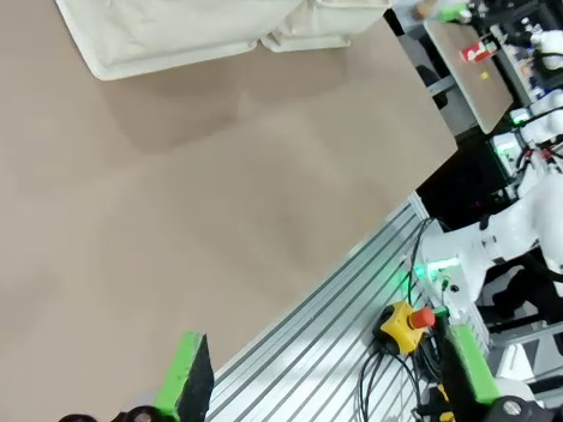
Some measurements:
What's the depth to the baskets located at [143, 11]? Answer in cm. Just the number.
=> 36.0
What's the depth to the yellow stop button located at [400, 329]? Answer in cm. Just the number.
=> 77.0
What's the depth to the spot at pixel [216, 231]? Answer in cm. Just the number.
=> 45.8
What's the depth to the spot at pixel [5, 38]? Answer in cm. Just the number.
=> 35.6
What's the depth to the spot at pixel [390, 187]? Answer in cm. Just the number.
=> 73.5
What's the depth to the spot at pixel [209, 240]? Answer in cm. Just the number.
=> 44.8
